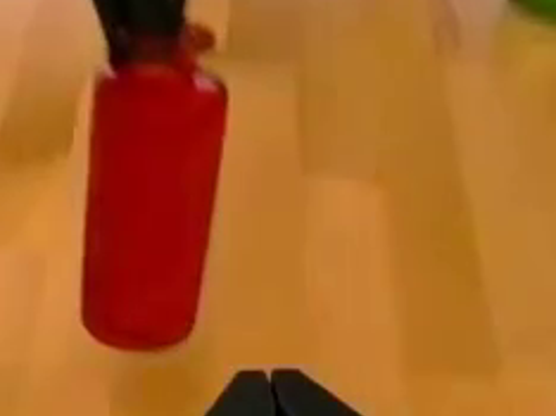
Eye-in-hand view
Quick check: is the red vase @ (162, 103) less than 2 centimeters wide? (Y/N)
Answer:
N
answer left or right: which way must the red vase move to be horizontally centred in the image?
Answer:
right
